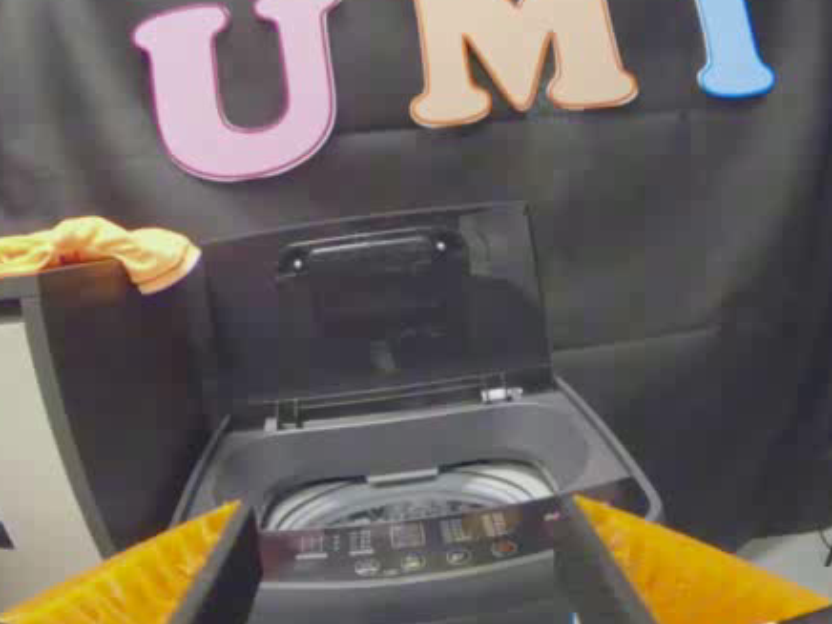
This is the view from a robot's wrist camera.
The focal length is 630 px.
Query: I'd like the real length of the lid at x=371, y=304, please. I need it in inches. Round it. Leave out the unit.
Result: 14
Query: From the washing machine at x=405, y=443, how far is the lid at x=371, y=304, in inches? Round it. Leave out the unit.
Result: 7
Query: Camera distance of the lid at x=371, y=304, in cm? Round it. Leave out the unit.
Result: 65
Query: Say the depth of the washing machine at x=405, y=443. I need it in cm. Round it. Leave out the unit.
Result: 63
